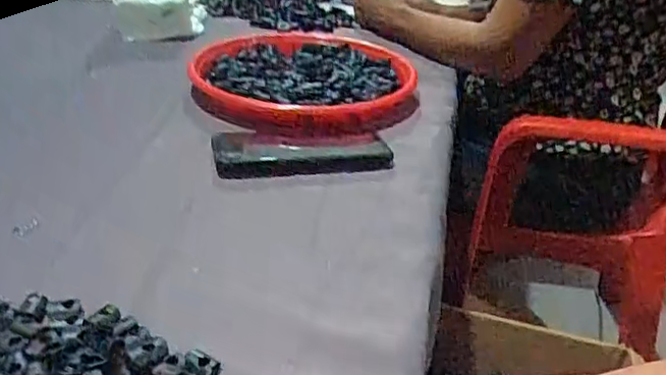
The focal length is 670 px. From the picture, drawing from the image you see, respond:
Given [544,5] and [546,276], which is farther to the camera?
[546,276]

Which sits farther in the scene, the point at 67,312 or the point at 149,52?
the point at 149,52

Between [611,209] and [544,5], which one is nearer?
[544,5]

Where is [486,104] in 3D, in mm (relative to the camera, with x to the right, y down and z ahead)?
(209, -113, 916)

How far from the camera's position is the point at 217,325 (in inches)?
16.08

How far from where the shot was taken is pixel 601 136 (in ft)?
2.694

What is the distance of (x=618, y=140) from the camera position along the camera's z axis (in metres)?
0.825

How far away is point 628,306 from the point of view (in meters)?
1.100

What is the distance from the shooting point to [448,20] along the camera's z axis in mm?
905

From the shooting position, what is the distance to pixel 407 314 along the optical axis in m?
0.448

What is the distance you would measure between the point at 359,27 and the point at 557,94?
301 mm

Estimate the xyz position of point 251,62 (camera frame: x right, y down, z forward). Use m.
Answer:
(-0.094, -0.143, 0.770)

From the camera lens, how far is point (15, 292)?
0.628 m

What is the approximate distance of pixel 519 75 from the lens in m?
0.889

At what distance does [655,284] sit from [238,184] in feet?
2.582

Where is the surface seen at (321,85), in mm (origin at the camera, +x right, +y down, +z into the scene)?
(-13, -110, 725)

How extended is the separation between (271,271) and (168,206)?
0.165 m

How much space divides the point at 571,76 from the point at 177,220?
0.514 meters

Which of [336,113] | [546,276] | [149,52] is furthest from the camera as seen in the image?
[546,276]

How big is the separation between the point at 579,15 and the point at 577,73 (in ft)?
0.239

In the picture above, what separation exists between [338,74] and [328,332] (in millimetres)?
389

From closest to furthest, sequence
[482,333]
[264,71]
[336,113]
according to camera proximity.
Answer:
[336,113] → [264,71] → [482,333]

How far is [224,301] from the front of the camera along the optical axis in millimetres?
428
